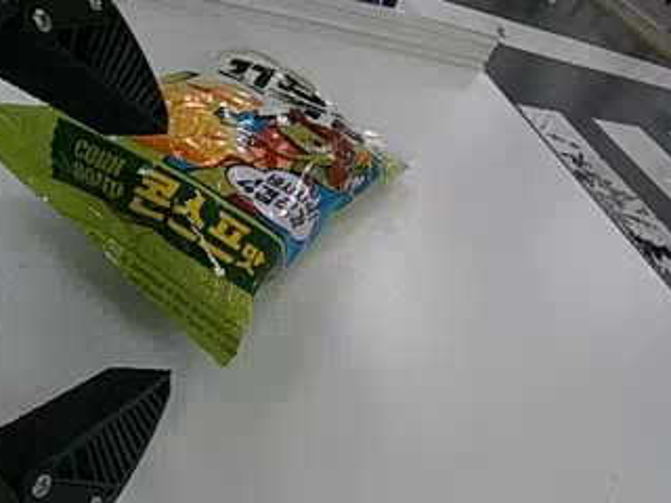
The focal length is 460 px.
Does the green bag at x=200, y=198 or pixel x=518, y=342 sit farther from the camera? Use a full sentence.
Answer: Depth comparison of the green bag at x=200, y=198 and pixel x=518, y=342: the farther is pixel x=518, y=342.
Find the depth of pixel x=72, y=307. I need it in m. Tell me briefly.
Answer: The photo places pixel x=72, y=307 at a depth of 0.218 metres.
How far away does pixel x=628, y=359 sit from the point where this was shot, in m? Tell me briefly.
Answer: Pixel x=628, y=359 lies at roughly 0.338 metres from the camera.
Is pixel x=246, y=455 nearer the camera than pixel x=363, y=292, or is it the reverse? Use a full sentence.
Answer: Checking pixel x=246, y=455 against pixel x=363, y=292, the one with less depth is pixel x=246, y=455.
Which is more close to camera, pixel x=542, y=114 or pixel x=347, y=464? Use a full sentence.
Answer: When pixel x=542, y=114 and pixel x=347, y=464 are compared by distance to the camera, the closer is pixel x=347, y=464.
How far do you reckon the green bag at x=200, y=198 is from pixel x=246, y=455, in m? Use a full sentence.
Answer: Measured in 3D, the distance from the green bag at x=200, y=198 to pixel x=246, y=455 is 0.117 metres.
